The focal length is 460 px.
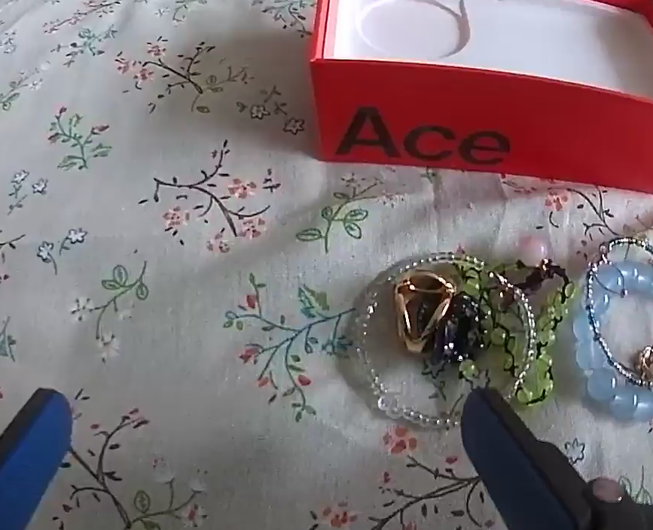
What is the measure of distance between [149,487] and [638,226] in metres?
0.221

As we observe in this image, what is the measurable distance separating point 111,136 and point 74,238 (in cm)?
5.9

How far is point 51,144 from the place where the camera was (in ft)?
0.659

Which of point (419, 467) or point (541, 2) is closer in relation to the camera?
point (419, 467)

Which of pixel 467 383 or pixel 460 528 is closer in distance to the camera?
pixel 460 528

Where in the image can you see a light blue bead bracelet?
(633, 338)

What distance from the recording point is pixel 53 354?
15.3cm

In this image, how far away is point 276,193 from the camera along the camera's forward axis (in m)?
0.189

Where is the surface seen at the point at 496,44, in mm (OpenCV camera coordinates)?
(78, -97, 180)

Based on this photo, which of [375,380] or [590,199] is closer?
[375,380]

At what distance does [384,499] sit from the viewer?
13.2 centimetres

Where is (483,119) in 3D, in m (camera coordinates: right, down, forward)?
(0.061, -0.054, 0.163)

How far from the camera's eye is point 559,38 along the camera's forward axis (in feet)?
0.590

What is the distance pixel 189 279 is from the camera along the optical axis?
0.168m

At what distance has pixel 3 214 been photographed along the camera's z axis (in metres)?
0.181

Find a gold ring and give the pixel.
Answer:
[407, 320]

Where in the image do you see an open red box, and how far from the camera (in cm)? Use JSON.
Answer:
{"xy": [500, 142], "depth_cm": 17.3}

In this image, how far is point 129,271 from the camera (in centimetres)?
17.0

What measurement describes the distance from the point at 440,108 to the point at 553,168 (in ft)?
0.202

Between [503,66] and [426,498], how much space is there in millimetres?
168
